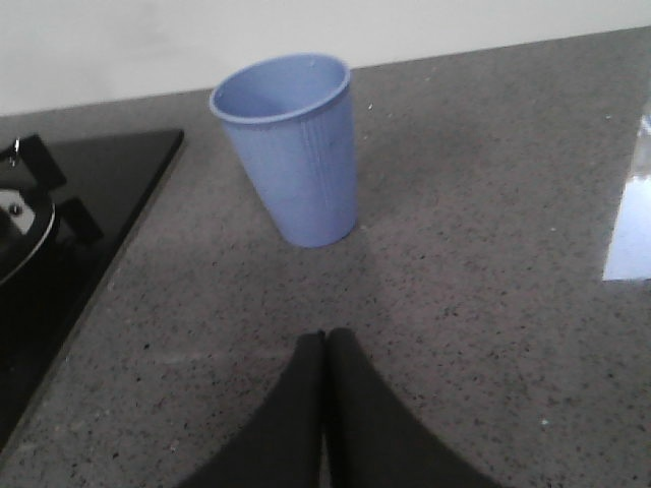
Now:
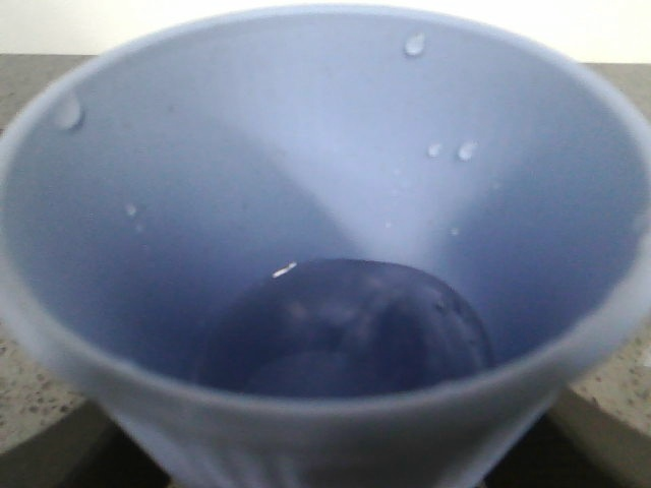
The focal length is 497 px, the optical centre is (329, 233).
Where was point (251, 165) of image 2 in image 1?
[281, 104]
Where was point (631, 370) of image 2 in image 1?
[464, 179]
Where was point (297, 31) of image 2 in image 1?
[289, 58]
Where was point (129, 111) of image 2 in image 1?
[243, 90]
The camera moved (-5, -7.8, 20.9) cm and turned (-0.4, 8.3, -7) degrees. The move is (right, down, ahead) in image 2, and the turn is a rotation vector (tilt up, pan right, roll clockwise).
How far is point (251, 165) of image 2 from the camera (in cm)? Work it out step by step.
Match in image 1: (281, 104)
Lens distortion: small
Without the rotation = (281, 104) rotated by (0.4, -8.3, 7) degrees = (224, 88)
Parallax in y = 88 - 165 = -77 px
Pixels from centre = 88 - 233 = -145 px
Depth = (focal length * move down - pixels from centre * move ahead) / parallax = (497 * (-7.8) - (-145) * 20.9) / (-77) = (-3876.6 - (-3030.5)) / (-77) = -846.1 / (-77) = 11.0 cm
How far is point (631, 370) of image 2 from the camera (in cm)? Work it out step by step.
Match in image 1: (464, 179)
Lens distortion: small
Without the rotation = (464, 179) rotated by (0.4, -8.3, 7) degrees = (395, 189)
Parallax in x = 395 - 631 = -236 px
Pixels from centre = 395 - 329 = 66 px
Depth = (focal length * move right - pixels from centre * move ahead) / parallax = (497 * (-5) - 66 * 20.9) / (-236) = (-2485 - 1379.4) / (-236) = -3864.4 / (-236) = 16.4 cm
